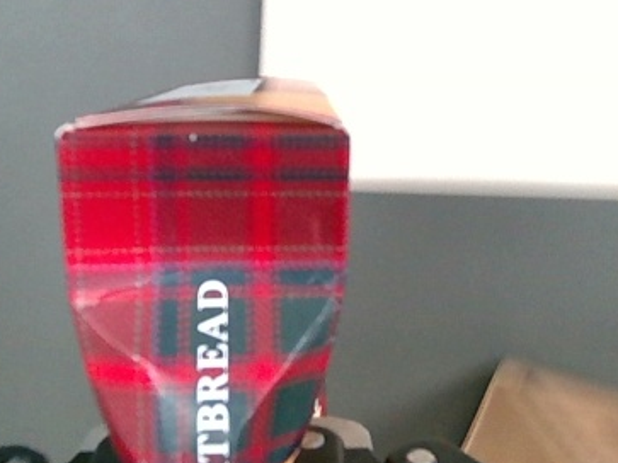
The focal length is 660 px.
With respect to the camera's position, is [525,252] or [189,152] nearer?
[189,152]

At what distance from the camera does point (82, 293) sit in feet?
0.289

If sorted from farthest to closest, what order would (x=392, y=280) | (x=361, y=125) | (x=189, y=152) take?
(x=392, y=280) → (x=361, y=125) → (x=189, y=152)

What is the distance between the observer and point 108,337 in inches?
3.46

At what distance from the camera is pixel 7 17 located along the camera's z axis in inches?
16.45

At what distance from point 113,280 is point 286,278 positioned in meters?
0.023

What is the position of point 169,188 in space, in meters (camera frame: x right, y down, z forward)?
(-0.019, -0.006, 0.087)

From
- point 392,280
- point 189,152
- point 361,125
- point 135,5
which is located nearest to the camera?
point 189,152

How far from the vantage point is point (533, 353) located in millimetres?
561

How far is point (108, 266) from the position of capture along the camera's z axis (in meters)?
0.088

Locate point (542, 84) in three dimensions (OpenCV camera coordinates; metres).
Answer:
(0.170, -0.108, 0.480)

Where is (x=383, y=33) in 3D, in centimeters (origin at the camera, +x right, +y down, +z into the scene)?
(5.2, -13.8, 45.3)

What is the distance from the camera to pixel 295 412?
0.094m

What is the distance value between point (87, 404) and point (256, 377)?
47.8 centimetres

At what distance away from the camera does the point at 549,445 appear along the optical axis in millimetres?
478

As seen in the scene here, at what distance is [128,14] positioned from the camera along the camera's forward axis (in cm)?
42.7

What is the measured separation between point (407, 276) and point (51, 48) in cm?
30.9

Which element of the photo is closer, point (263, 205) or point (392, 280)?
point (263, 205)

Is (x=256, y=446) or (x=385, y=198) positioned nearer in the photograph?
(x=256, y=446)

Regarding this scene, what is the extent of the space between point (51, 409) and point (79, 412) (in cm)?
2.1

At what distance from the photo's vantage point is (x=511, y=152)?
1.626 feet

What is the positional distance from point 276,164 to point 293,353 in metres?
0.026
